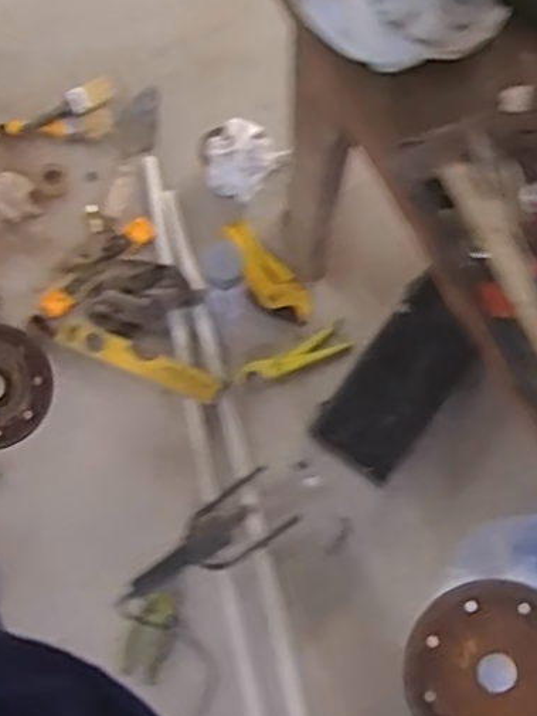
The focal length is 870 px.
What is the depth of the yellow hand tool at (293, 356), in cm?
154.6
